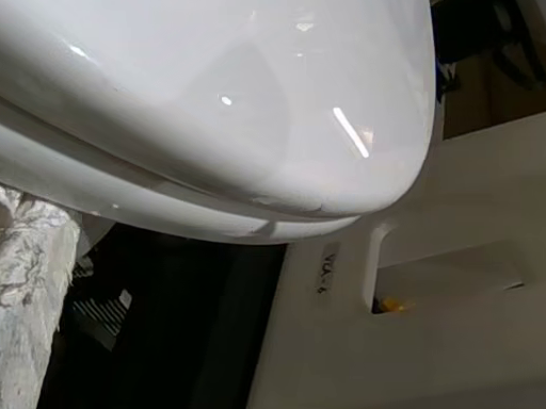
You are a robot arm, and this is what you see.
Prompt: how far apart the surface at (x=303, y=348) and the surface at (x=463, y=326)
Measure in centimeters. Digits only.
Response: 7.8

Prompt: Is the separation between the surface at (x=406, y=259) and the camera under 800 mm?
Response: yes

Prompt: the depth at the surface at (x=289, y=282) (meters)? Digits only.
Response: 0.366

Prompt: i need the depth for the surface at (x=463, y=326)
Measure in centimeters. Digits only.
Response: 29.7

